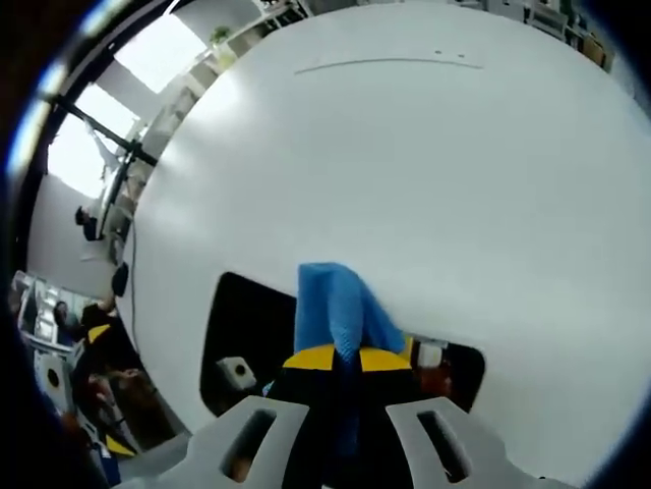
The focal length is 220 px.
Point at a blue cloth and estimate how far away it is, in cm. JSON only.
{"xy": [340, 313], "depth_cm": 11.2}
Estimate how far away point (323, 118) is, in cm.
20.7
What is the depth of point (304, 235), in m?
0.172
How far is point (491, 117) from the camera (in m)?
0.140
